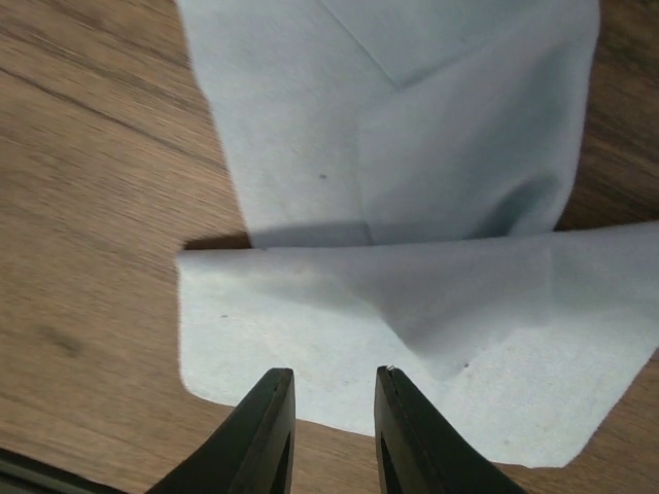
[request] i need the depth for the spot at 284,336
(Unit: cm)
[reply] The spot at 284,336 sits about 12.8 centimeters away.
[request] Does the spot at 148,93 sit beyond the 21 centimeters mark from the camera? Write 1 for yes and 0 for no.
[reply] 0
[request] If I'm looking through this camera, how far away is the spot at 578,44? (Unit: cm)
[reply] The spot at 578,44 sits about 8.0 centimeters away.
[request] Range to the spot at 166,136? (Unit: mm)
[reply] Roughly 102 millimeters.
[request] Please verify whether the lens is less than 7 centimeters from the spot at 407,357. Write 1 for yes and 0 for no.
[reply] 0
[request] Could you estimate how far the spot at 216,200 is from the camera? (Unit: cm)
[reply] The camera is 10.9 centimeters from the spot at 216,200.
